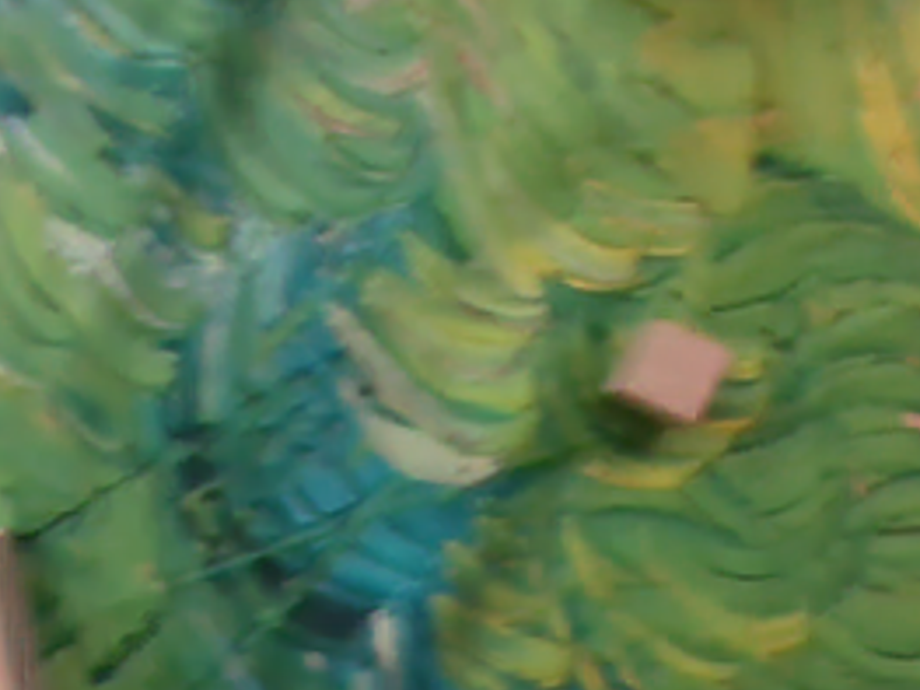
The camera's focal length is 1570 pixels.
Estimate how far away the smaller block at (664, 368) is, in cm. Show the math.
Real size ≈ 2.4 cm
Endpoints: (627, 350), (714, 394)
Size in pixels = √((714 - 627)² + (394 - 350)²) = 97 px
Distance = focal length × real size / size in pixels = 1570 × 2.4 / 97 = 38.8 cm
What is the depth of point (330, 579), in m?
0.40
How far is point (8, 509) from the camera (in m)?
0.40
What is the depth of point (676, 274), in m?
0.41
